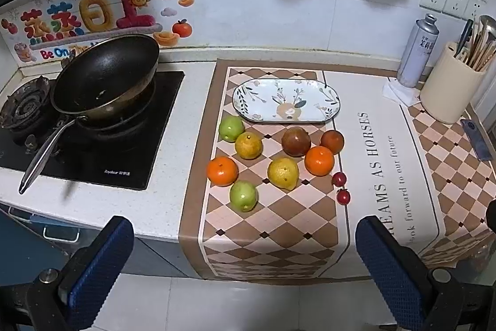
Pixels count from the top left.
In a selfie-style mirrored version of this photo, is the utensil holder seen at (x=452, y=87) on the right side?
Answer:
No
Pushing it away from the image centre, which direction does the black wok go: right or left?
Answer:
Left
